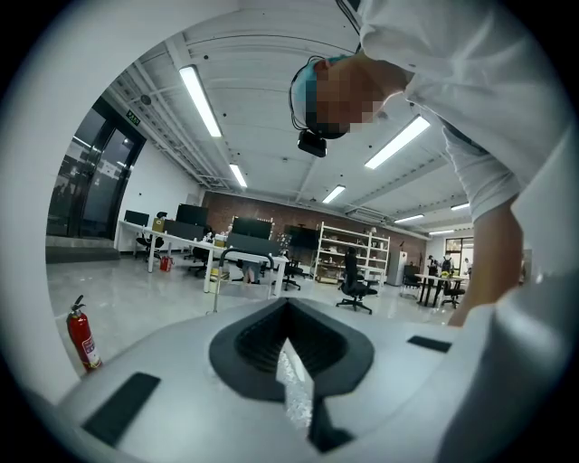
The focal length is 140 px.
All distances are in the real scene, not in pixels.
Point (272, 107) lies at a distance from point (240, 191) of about 349 centimetres.
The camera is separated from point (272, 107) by 152 centimetres.
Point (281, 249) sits 228 centimetres from the camera.
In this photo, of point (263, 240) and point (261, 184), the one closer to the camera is point (263, 240).
